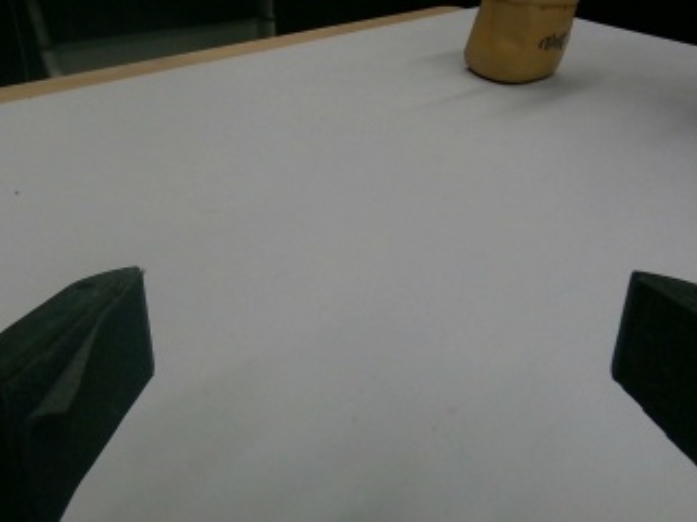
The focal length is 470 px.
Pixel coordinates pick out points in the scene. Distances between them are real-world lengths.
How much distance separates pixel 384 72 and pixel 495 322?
292mm

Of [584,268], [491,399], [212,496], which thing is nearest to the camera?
[212,496]

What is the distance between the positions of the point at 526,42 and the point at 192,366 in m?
0.35

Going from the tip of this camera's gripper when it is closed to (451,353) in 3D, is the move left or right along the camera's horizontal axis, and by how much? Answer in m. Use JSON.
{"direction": "right", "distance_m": 0.032}

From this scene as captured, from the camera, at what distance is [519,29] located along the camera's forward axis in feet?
1.21

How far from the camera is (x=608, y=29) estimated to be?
556 mm

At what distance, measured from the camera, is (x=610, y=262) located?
224 millimetres

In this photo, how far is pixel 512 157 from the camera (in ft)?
0.99

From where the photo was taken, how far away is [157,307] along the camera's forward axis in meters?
0.19

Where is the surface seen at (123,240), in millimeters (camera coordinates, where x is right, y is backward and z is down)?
(-106, -217, -10)

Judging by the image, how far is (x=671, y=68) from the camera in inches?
17.87

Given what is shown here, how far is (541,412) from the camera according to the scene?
160 mm

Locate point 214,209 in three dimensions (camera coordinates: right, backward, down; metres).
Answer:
(-0.069, -0.240, -0.026)

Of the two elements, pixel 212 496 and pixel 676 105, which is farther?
pixel 676 105

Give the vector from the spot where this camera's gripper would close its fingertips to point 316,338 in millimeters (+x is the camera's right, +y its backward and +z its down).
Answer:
(-18, -65, 22)

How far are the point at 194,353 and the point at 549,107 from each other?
0.32 m

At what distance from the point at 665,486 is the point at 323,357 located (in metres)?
0.11

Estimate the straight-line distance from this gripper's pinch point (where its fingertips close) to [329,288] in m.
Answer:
0.09

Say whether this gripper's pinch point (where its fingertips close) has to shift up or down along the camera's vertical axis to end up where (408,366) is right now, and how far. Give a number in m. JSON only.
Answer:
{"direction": "down", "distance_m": 0.030}

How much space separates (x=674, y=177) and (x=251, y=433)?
0.951ft

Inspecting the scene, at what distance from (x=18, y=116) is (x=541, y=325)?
1.144 feet

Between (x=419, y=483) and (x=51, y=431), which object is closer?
(x=51, y=431)

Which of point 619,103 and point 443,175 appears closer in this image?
point 443,175

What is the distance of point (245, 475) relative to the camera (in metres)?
0.14

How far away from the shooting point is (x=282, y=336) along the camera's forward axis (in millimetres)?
179

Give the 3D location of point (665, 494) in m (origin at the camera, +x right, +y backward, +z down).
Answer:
(0.093, -0.140, 0.069)

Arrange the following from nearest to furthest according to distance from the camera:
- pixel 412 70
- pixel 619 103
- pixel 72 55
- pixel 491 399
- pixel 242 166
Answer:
pixel 491 399 → pixel 242 166 → pixel 619 103 → pixel 412 70 → pixel 72 55
